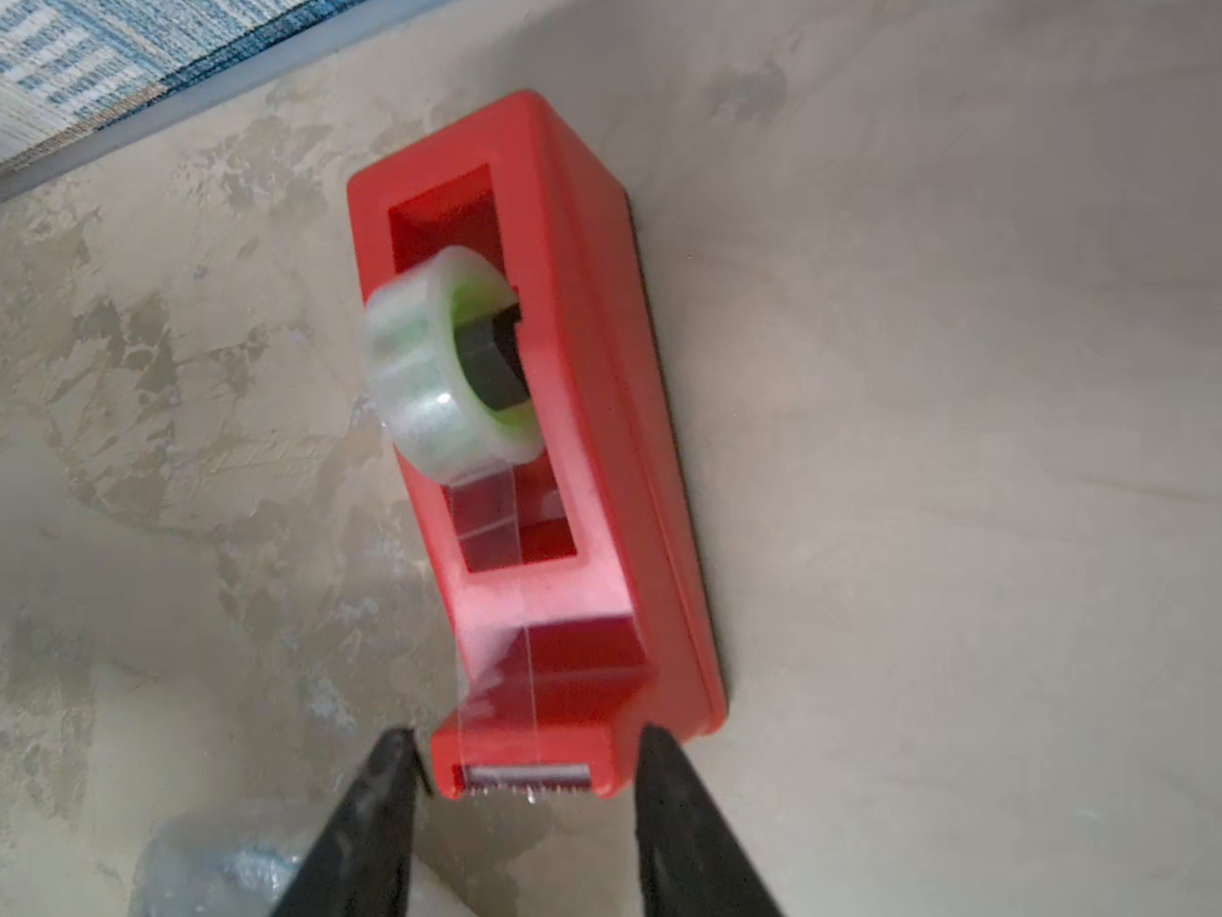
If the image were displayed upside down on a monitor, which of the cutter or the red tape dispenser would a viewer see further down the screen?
The red tape dispenser
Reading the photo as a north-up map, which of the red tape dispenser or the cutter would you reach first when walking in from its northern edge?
The red tape dispenser
